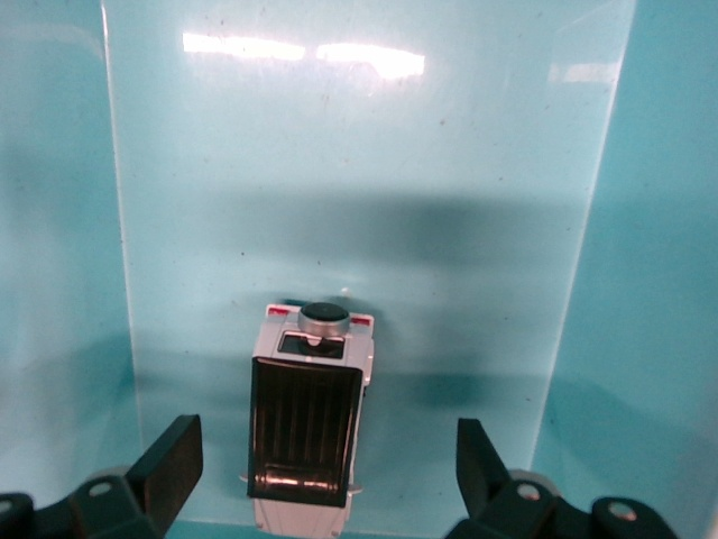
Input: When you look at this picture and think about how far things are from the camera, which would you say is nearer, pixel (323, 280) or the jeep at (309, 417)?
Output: The jeep at (309, 417)
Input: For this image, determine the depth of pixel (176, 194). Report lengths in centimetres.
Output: 20.1 cm
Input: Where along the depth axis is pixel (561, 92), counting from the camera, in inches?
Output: 7.4 in
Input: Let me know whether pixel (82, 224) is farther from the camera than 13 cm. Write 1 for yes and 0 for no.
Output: 1
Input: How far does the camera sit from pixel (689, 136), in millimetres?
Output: 150 mm
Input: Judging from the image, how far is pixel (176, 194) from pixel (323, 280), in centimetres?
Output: 7.9 cm
